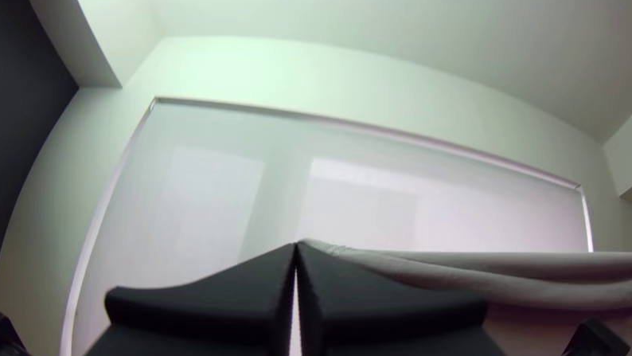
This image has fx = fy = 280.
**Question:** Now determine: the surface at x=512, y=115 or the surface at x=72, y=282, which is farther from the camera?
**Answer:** surface at x=512, y=115

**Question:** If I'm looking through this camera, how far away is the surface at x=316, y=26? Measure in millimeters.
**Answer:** 980

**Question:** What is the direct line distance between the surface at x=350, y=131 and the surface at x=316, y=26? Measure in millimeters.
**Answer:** 495

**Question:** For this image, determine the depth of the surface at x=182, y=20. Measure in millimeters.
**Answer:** 1004

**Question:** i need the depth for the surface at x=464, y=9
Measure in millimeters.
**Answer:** 761

